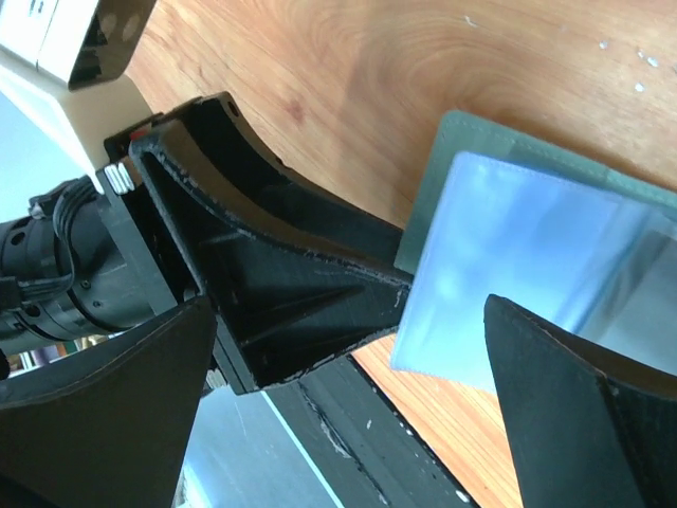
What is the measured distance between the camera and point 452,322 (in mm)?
162

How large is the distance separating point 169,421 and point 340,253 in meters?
0.076

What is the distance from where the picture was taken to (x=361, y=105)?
0.757 feet

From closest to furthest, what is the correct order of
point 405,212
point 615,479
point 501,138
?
1. point 615,479
2. point 501,138
3. point 405,212

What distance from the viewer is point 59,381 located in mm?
80

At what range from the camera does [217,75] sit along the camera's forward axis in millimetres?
338

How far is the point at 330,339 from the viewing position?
0.176 m

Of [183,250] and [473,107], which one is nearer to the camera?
[183,250]

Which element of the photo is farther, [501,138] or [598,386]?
[501,138]

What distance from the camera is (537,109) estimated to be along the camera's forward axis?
16.2 centimetres

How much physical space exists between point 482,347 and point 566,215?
5.6cm

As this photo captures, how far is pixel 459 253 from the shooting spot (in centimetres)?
14.9

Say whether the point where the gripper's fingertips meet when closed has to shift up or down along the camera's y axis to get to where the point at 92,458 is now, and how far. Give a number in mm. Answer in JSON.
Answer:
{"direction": "down", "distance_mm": 19}

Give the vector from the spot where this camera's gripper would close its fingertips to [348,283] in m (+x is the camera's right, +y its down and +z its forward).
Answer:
(0.006, -0.007, 0.017)

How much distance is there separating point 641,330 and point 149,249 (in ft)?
0.551

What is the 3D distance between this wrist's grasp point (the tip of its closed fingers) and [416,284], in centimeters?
3.2

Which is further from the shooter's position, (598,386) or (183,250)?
(183,250)

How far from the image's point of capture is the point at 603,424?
77 millimetres

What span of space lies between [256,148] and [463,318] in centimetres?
10.9

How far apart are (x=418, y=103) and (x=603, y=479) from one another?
0.165m

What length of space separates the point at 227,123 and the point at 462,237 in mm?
107

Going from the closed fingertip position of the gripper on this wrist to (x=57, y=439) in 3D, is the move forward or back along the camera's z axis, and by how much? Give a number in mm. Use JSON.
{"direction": "back", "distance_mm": 78}

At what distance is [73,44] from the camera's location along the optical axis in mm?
135

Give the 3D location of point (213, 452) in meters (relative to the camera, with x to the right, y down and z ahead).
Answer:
(-0.152, 0.240, 0.552)

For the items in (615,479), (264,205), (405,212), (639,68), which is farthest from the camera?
(405,212)

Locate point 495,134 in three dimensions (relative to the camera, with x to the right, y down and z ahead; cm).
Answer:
(6.0, -4.5, 17.0)

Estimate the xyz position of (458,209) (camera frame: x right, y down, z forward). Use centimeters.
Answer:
(3.8, -1.4, 14.2)
